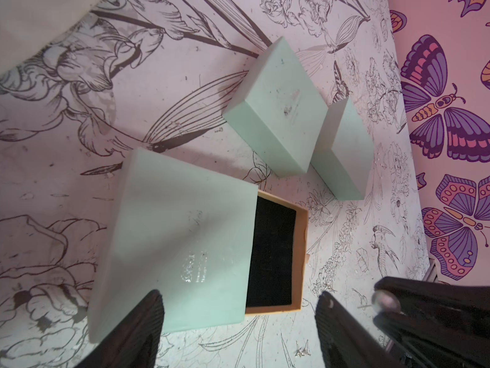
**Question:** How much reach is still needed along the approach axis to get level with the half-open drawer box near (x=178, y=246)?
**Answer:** 3.2cm.

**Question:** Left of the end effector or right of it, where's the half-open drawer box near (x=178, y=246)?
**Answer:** Left.

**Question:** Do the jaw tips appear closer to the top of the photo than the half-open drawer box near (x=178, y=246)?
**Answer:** No.

